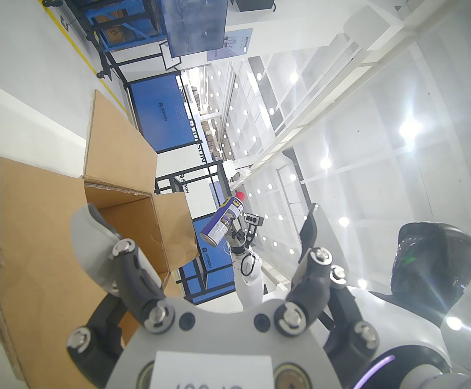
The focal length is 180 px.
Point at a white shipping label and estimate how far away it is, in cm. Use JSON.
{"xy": [175, 370], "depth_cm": 4.8}
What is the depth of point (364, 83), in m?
3.883
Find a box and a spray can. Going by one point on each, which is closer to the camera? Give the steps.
Box: pixel (48, 296), depth ~ 11.9 cm
Spray can: pixel (219, 223), depth ~ 51.6 cm
Comparison: 11.9 < 51.6
Closer to the camera: box
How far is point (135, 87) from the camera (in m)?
3.317
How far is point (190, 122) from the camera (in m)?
3.387
